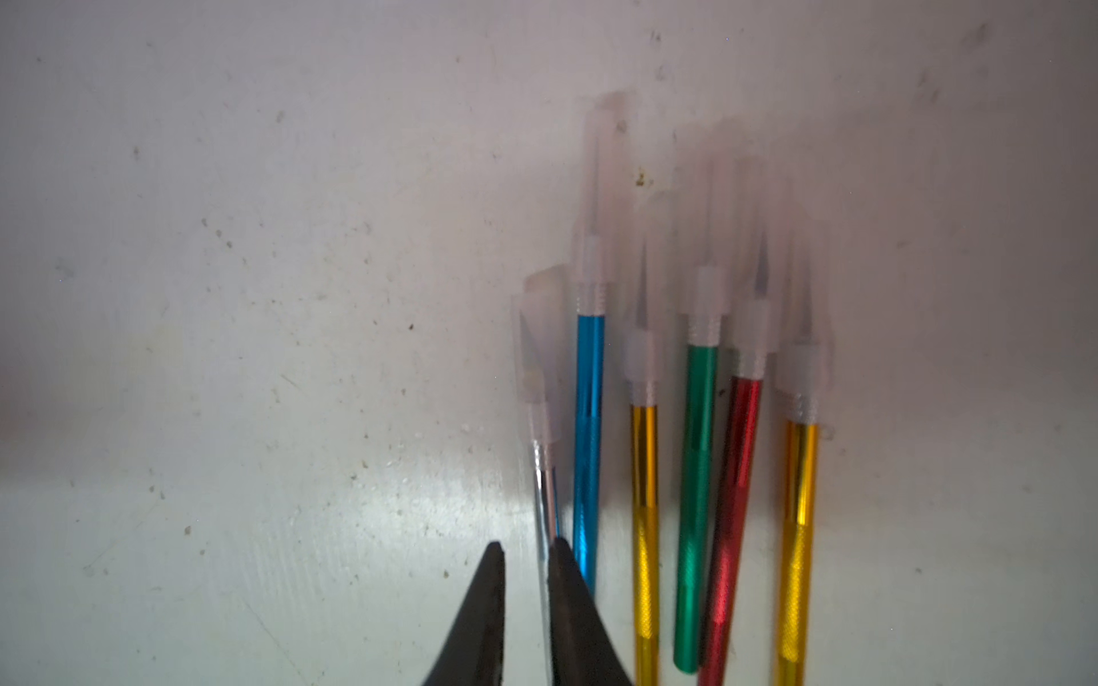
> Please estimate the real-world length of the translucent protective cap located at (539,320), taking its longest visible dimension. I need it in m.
0.050 m.
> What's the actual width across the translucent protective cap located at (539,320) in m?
0.015 m.
